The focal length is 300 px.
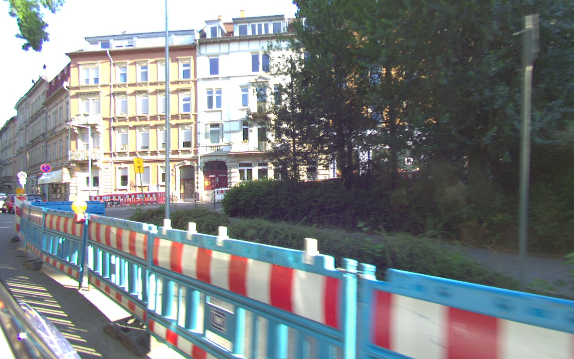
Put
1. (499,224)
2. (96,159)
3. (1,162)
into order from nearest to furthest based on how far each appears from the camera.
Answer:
(499,224) < (96,159) < (1,162)

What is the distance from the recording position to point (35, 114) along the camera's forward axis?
41303 millimetres

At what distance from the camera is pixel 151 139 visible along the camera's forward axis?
29639 mm

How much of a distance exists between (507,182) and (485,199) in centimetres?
232

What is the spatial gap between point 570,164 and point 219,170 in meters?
31.7

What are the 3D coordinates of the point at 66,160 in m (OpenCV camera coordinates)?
(-22.76, -1.85, 31.43)

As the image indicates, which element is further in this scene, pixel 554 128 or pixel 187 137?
pixel 187 137

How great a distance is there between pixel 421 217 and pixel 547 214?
2.54m

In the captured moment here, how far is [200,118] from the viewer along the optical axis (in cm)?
2921

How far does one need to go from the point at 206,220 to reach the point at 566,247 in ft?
24.8

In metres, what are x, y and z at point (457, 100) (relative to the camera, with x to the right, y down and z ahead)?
(4.30, -1.86, 7.32)

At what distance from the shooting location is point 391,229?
8480 mm

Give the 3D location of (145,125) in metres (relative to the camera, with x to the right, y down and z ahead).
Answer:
(-13.61, -5.16, 29.65)

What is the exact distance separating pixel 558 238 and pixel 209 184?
2669cm

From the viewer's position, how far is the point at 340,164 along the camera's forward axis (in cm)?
1098

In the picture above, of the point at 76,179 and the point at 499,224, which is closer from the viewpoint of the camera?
the point at 499,224

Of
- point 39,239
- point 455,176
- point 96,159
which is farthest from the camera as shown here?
point 96,159

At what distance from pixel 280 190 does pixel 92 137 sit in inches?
1074

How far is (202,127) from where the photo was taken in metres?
29.2

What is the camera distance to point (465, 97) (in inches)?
256

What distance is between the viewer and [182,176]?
97.2 feet

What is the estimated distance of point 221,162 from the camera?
1144 inches

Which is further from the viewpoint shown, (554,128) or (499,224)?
(499,224)
